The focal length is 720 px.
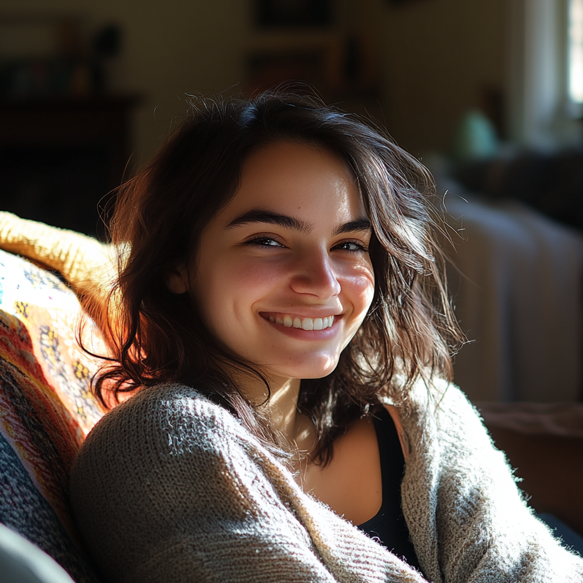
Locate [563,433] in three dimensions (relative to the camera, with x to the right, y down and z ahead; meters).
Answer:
(0.42, 0.22, 1.12)

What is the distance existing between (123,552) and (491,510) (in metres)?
0.40

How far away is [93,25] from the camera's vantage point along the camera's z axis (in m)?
5.00

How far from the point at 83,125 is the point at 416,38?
7.53 ft

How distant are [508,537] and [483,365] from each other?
1.59 meters

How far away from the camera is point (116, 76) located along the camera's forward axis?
509 centimetres

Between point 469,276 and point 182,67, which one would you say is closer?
point 469,276

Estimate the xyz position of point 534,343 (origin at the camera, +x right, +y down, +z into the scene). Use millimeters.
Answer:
(786, 169, 2334)

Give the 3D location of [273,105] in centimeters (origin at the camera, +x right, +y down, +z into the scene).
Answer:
(-2, -21, 82)

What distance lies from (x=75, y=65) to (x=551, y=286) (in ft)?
12.2

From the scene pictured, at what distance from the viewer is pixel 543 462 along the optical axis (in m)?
1.11

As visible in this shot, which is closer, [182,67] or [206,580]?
[206,580]

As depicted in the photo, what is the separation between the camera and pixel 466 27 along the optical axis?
4058 mm

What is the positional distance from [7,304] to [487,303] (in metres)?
1.76

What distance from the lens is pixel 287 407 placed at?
0.86 meters

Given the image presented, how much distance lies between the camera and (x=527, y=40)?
3542mm

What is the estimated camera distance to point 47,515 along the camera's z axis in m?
0.60

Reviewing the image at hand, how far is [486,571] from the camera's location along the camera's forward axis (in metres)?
0.73

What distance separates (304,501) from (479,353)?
1.77 m

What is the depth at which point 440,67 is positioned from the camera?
439 cm

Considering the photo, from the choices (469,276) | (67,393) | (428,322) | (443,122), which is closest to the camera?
(67,393)

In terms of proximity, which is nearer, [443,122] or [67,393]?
[67,393]

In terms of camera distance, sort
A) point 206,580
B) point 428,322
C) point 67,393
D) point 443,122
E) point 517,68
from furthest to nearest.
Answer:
point 443,122 → point 517,68 → point 428,322 → point 67,393 → point 206,580
